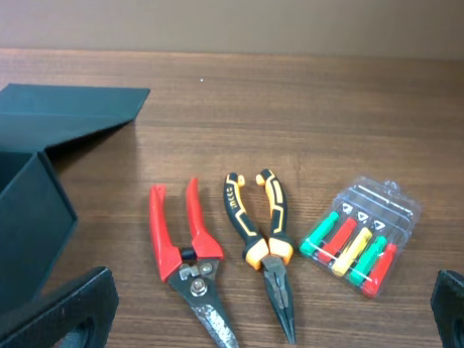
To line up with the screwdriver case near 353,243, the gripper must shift right.
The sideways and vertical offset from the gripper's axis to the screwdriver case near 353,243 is 0.065 m right and 0.105 m down.
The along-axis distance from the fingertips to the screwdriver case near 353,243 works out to 0.154 m.
